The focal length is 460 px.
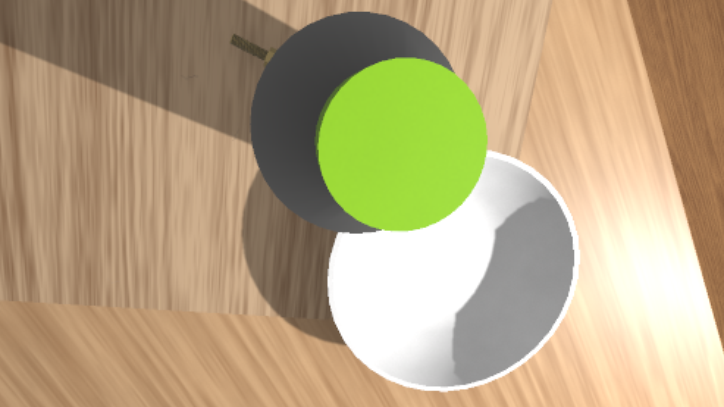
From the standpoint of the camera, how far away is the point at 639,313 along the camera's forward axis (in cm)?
31.9

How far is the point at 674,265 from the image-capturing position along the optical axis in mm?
314

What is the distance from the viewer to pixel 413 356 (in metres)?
0.278

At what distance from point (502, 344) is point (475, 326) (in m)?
0.019

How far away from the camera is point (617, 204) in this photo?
0.298 meters

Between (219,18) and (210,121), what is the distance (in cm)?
5.3

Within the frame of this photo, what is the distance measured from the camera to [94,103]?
241 mm

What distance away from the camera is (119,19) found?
0.769 feet

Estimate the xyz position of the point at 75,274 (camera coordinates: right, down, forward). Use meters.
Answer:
(-0.168, 0.041, 0.258)

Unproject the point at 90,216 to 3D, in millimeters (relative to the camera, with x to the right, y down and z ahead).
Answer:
(-155, 8, 253)

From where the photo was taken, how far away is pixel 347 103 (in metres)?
0.077

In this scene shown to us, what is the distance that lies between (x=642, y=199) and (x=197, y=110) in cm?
27.8

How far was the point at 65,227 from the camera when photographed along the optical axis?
252 millimetres

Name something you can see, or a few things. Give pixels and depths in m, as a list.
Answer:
- bottle [372, 128]: 0.079 m
- bolt [253, 49]: 0.240 m
- bowl [460, 284]: 0.290 m

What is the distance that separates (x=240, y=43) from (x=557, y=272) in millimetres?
220
